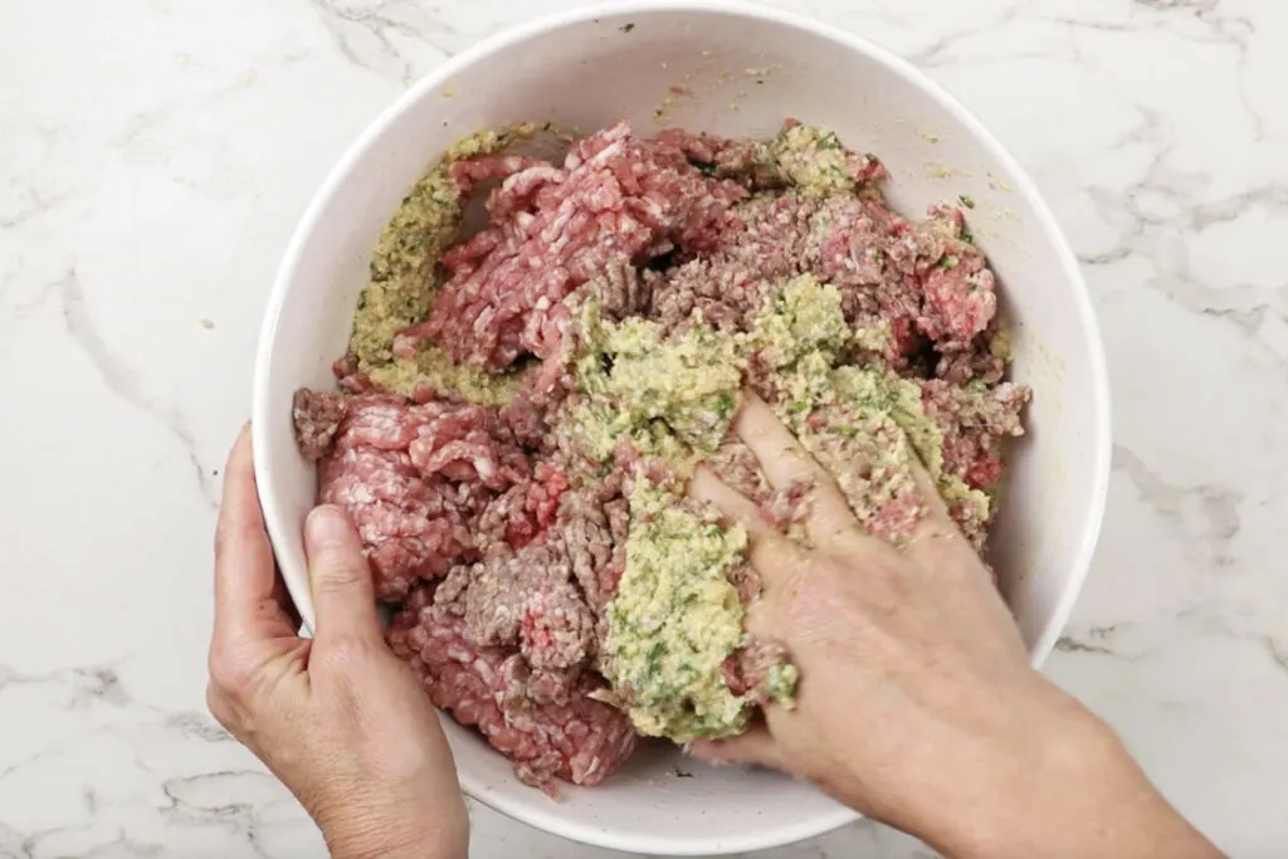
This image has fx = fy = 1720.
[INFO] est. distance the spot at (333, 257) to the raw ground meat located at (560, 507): 11.0 centimetres
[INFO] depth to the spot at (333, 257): 56.1 centimetres
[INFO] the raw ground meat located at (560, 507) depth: 56.4 centimetres
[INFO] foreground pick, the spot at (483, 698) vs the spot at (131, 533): The spot at (483, 698)
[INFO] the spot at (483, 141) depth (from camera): 58.0 centimetres
